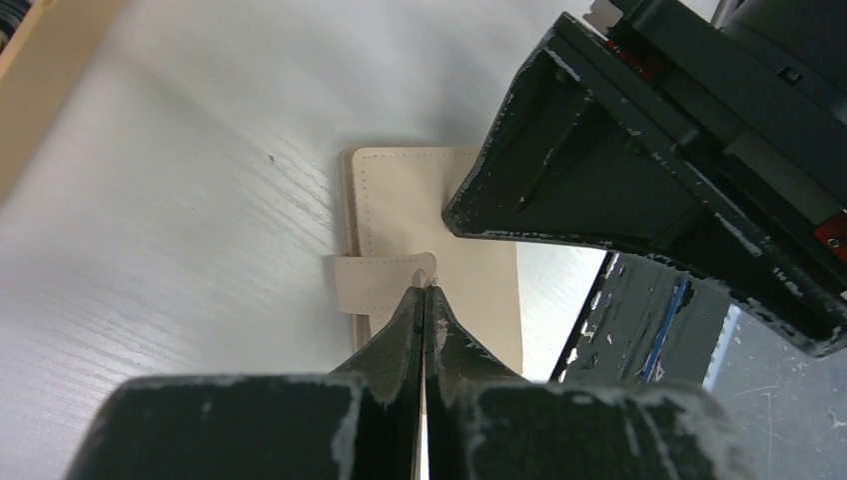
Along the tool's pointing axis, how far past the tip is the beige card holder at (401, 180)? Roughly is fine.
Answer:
Approx. 4 cm.
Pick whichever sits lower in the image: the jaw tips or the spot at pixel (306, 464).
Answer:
The spot at pixel (306, 464).
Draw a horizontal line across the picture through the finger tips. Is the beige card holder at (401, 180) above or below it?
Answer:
Above.
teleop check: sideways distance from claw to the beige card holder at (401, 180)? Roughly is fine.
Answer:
1 cm to the left.
